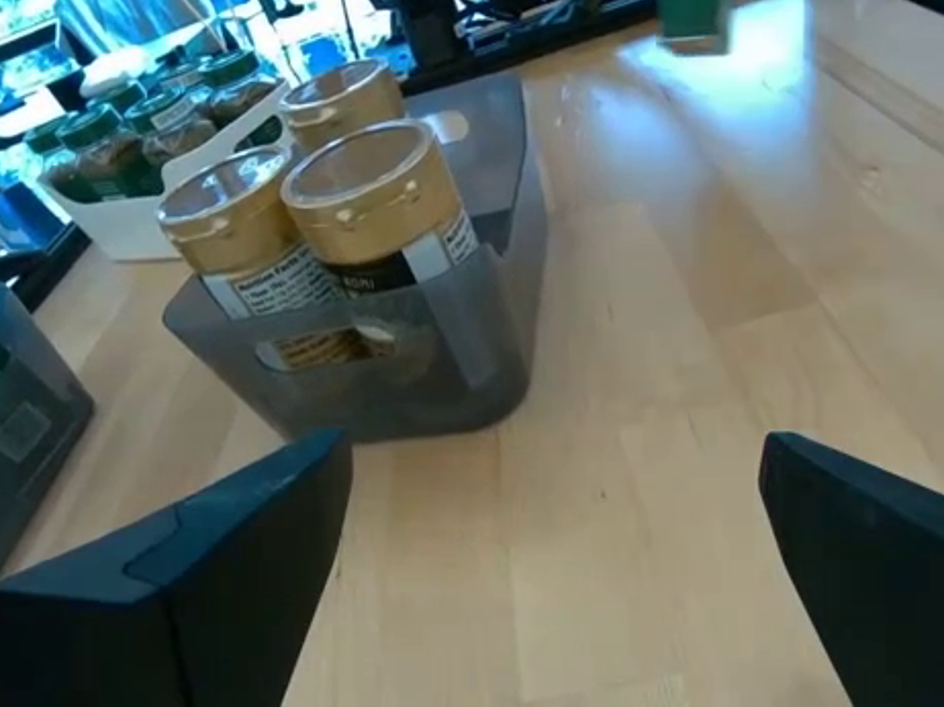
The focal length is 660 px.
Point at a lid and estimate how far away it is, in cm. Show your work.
Pixel: (86, 131)
Endpoints: (63, 144), (115, 111)
Span in pixels = √((115 − 63)² + (144 − 111)²) = 62 px
True span ≈ 4.3 cm
Distance = focal length × true span ÷ span in pixels = 660 × 4.3 ÷ 62 = 45.8 cm
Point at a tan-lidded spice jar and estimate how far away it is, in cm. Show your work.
Pixel: (350, 101)
Endpoints: (287, 123), (396, 82)
Span in pixels = √((396 − 287)² + (123 − 82)²) = 116 px
True span ≈ 5.4 cm
Distance = focal length × true span ÷ span in pixels = 660 × 5.4 ÷ 116 = 30.7 cm
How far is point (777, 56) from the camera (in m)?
0.455
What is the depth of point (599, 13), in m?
0.586
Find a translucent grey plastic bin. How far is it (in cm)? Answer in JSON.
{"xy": [440, 389], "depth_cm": 26.1}
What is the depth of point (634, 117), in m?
0.451
